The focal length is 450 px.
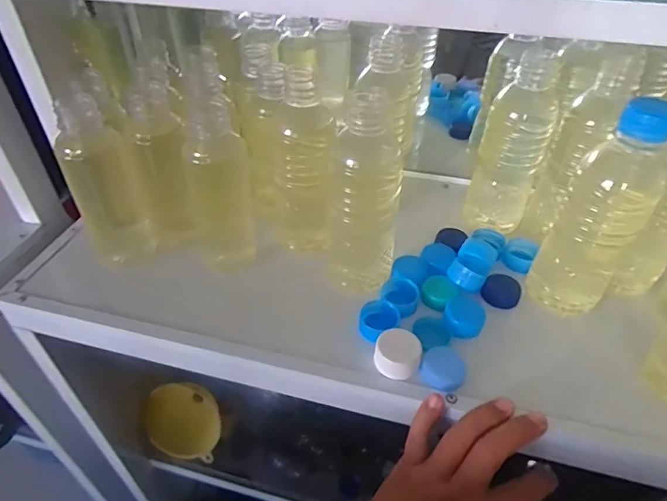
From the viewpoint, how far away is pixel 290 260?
0.44 metres

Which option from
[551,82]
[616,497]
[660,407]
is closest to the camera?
[660,407]

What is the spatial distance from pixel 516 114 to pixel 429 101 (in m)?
0.27

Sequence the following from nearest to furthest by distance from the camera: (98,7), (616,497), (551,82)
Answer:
1. (551,82)
2. (616,497)
3. (98,7)

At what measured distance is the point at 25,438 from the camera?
63.4 cm

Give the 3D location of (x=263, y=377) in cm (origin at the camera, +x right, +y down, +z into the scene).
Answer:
(-5.4, 9.7, 34.3)

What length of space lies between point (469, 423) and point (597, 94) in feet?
0.94

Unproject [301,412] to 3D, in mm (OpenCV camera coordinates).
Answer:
(-37, 182, 508)

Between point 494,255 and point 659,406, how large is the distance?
160 millimetres

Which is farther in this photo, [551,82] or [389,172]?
[551,82]

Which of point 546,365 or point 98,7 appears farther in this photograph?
point 98,7

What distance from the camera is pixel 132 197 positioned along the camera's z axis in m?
0.39

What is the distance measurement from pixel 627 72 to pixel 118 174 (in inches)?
16.51

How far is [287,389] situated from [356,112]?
20.9 cm

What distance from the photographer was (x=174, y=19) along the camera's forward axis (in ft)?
1.80

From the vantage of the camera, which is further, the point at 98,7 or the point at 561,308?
the point at 98,7

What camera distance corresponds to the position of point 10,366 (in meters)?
0.44

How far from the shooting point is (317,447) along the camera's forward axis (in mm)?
528

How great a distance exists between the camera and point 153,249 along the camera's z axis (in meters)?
0.42

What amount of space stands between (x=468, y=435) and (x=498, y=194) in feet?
0.75

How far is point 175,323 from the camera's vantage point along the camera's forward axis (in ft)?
1.23

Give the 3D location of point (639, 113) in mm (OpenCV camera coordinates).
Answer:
(194, -87, 290)

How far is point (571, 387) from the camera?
1.117ft
